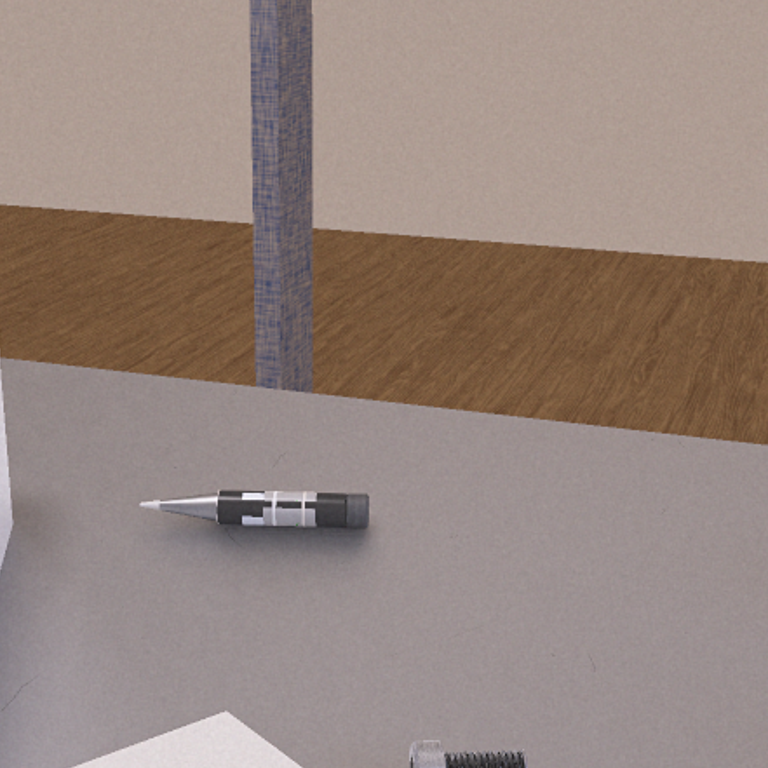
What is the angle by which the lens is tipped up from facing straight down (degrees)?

72

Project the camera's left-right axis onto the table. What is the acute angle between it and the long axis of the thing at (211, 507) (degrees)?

2

